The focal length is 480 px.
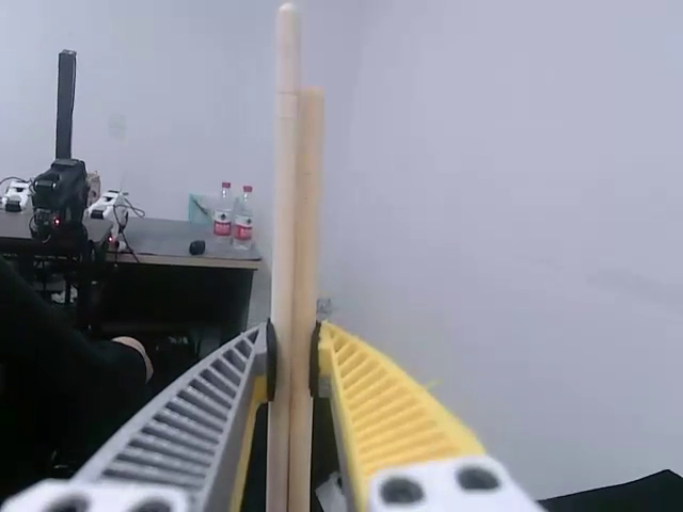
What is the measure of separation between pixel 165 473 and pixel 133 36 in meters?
1.872

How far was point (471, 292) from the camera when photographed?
1.023 m

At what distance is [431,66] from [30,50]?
4.306 feet

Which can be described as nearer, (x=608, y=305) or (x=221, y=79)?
(x=608, y=305)

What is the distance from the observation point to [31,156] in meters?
1.653

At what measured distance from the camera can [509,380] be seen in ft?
3.053

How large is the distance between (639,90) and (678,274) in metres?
0.263

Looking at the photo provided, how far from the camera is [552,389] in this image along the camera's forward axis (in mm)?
840

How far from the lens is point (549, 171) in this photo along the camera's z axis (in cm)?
83.9

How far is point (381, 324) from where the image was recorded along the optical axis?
1.363m

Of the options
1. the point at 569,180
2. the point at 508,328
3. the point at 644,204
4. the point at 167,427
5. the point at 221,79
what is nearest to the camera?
the point at 167,427

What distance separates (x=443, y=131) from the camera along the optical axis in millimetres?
1095

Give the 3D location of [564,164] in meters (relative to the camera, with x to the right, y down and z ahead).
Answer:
(0.390, -0.140, 0.811)

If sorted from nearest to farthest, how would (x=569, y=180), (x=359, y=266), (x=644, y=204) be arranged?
(x=644, y=204)
(x=569, y=180)
(x=359, y=266)

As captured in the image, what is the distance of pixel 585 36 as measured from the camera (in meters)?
0.764

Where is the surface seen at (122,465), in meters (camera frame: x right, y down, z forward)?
(-0.033, 0.035, 0.078)

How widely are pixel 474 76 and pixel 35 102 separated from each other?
142.2 cm

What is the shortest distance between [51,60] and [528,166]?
60.81 inches

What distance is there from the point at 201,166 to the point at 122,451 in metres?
1.846

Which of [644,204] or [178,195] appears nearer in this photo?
[644,204]

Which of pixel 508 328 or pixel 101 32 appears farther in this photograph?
pixel 101 32

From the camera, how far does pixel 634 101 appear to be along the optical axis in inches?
27.44

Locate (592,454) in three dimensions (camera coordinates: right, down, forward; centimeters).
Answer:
(41.6, 32.5, 76.9)
